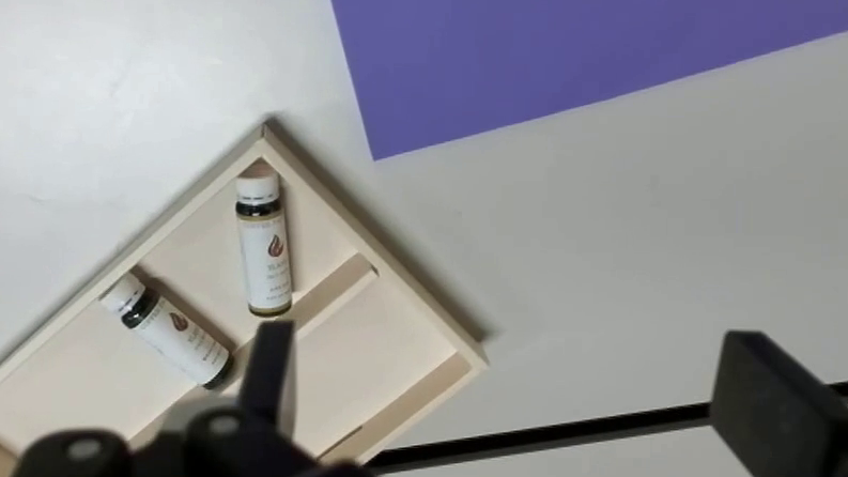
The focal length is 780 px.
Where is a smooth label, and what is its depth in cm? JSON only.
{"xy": [167, 328], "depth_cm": 41.5}
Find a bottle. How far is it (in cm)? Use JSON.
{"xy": [133, 302], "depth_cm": 40.9}
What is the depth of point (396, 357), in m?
0.450
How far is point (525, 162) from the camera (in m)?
0.415
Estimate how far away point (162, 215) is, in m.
0.409
